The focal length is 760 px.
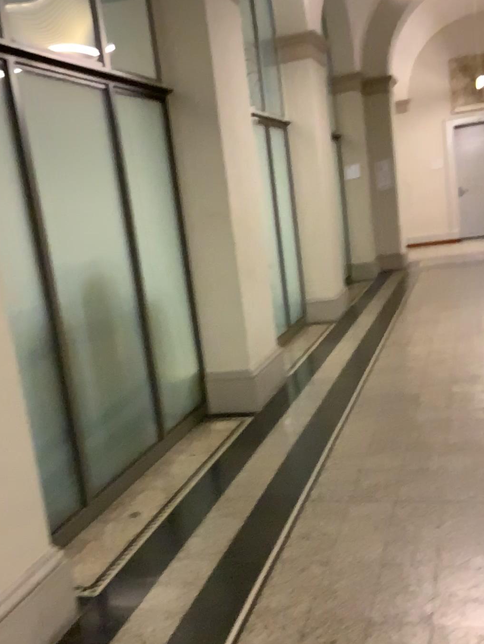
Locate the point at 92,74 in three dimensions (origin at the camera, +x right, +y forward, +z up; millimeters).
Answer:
(-784, 4001, 1296)

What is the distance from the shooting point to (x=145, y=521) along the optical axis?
355 centimetres

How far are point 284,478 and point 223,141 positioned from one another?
2.34m

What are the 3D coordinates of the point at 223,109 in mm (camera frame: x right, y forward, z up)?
(-121, 5054, 1395)

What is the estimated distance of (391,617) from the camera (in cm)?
249

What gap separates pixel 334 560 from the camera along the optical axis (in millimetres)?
2948

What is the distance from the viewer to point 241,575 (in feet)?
9.61

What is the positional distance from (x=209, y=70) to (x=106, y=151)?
4.01 ft

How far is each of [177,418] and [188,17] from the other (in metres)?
2.58

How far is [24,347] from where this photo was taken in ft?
10.6

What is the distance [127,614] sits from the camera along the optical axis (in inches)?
107

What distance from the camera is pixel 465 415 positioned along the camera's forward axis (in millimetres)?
4551

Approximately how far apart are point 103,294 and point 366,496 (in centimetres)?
169

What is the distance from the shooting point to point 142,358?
4381 millimetres

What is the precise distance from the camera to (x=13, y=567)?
2.44 meters

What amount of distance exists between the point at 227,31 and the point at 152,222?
4.72ft

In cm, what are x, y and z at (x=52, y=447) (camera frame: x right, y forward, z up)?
(-85, 335, -56)

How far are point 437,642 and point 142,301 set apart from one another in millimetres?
2658
